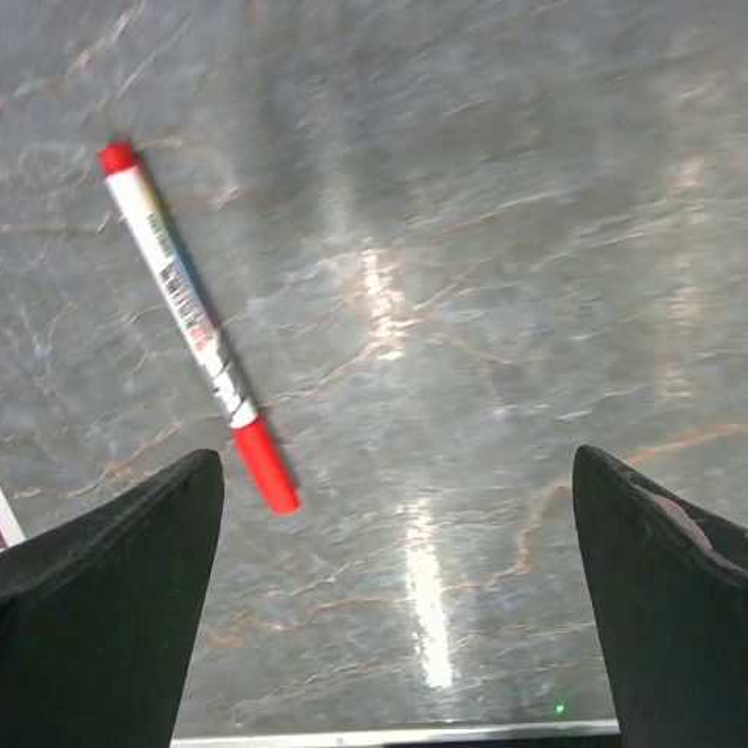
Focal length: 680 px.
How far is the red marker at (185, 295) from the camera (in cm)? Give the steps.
True span ≈ 14.2 cm
Endpoints: (111, 144), (292, 511)
Span in pixels = √((292 − 111)² + (511 − 144)²) = 409 px
Distance = focal length × true span / span in pixels = 680 × 14.2 / 409 = 23.6 cm
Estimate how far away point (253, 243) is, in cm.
21.8
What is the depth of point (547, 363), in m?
0.24
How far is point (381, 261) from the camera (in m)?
0.22
